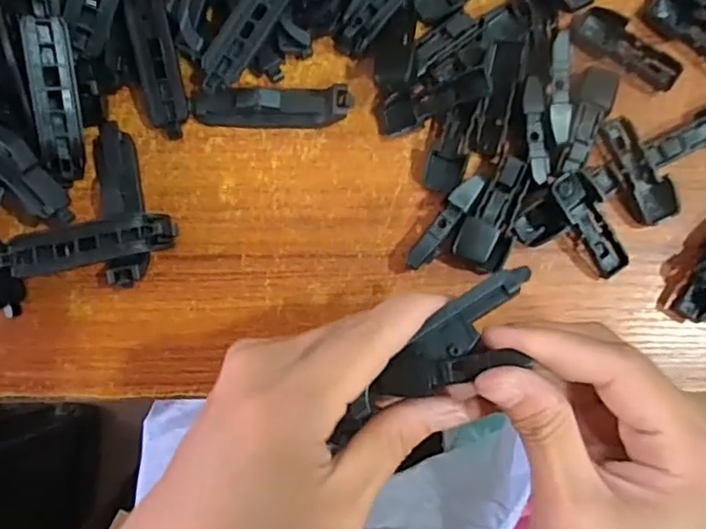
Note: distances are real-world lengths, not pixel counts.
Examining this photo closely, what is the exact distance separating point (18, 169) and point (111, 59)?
0.07 m

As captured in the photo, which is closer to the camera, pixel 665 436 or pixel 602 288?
pixel 665 436

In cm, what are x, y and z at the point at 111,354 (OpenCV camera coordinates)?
(-11.0, 4.1, 27.0)

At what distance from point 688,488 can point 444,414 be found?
0.236 ft

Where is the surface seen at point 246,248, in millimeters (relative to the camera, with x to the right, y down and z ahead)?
(-49, -7, 275)

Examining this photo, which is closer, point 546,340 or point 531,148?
point 546,340

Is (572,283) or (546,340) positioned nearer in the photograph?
(546,340)

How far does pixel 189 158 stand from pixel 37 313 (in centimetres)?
10.0

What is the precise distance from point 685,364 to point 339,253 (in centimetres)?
16.3

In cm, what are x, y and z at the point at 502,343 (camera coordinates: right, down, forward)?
(4.8, 2.5, 19.3)

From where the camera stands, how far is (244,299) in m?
0.27

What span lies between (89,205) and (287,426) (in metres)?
0.17

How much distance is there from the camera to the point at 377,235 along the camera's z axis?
10.94 inches

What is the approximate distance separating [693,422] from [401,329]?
0.295 ft

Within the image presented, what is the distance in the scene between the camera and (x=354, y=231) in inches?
10.94

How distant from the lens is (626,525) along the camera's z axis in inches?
7.14

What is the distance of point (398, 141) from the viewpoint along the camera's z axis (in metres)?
0.28

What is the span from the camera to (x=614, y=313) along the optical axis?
0.28 meters

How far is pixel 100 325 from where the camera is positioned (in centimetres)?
27.0

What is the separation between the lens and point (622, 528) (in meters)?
0.18

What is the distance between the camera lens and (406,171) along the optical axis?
282 mm
